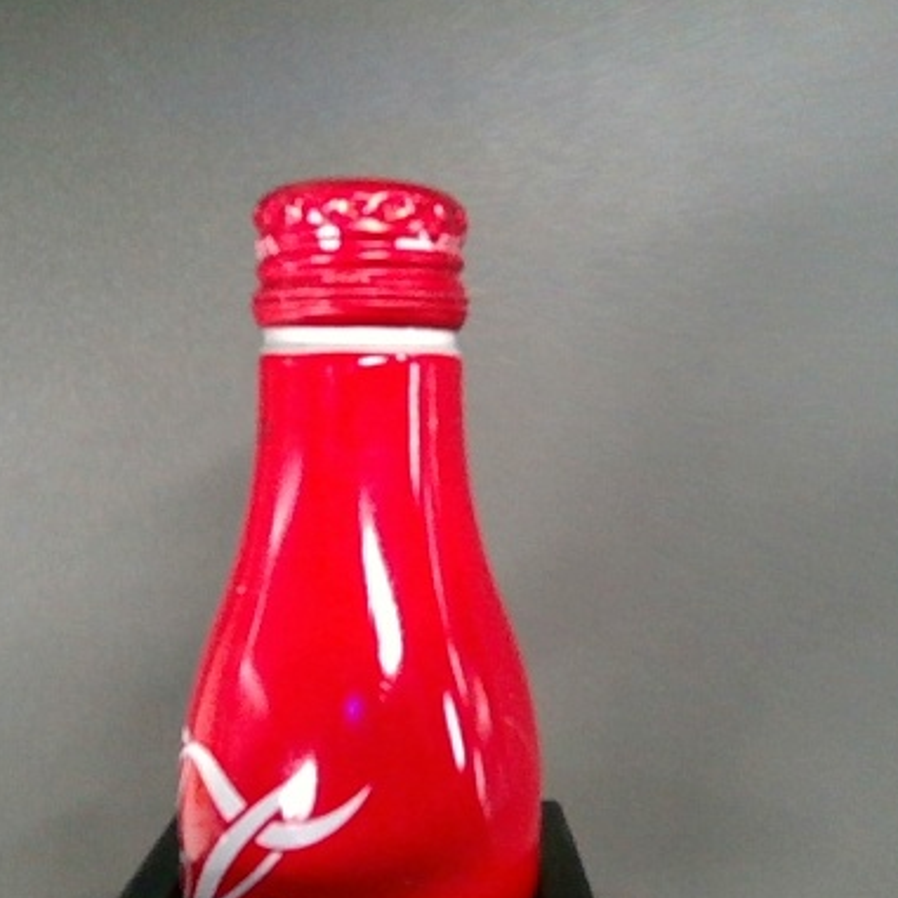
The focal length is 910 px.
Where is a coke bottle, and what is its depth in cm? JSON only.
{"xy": [361, 762], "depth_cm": 10.2}
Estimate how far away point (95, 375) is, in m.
0.25
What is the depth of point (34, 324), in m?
0.24
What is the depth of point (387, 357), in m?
0.10
